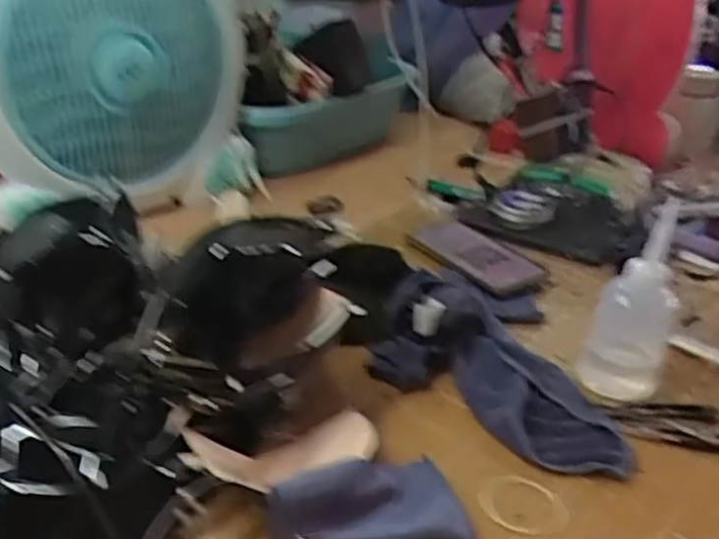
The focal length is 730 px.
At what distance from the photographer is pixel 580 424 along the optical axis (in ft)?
2.026

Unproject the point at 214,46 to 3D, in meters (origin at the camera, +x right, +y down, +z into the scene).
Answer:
(-0.188, -0.277, 0.945)

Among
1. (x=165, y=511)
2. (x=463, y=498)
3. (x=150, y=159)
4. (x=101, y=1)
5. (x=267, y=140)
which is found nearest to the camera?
(x=165, y=511)

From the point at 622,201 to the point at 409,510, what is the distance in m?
0.577

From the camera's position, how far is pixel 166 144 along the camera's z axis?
2.942 feet

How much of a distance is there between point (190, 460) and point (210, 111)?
56.2 cm

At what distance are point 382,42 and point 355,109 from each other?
146 millimetres

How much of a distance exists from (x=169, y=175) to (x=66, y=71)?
0.607ft

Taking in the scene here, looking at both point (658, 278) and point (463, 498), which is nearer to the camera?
point (463, 498)

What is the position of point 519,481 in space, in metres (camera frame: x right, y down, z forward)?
(0.122, 0.164, 0.558)

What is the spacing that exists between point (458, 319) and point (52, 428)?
364 mm

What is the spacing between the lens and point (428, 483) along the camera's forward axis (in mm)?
540

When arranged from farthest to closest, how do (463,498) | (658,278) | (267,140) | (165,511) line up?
1. (267,140)
2. (658,278)
3. (463,498)
4. (165,511)

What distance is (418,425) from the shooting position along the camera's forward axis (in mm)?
607

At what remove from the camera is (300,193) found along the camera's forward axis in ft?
3.293

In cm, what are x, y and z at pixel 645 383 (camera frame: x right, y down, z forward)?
(25.2, 10.4, 66.9)

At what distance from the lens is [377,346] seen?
692mm

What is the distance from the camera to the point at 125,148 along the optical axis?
869 mm

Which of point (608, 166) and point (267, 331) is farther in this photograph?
point (608, 166)

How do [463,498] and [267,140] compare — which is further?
[267,140]

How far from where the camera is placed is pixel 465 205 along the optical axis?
0.988 meters

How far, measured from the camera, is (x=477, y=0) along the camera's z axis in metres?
0.915

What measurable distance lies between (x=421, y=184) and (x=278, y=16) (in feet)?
1.026
